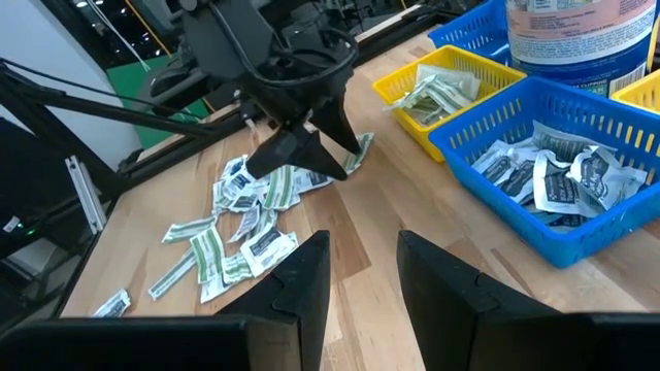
Q: I need to center on the blue bin located at column 562, row 170. Shift left or right?
1: left
2: right
A: 2
Q: if the hand moves 20 cm straight ahead, does it still fall short of the blue bin located at column 562, row 170
1: No
2: Yes
A: 1
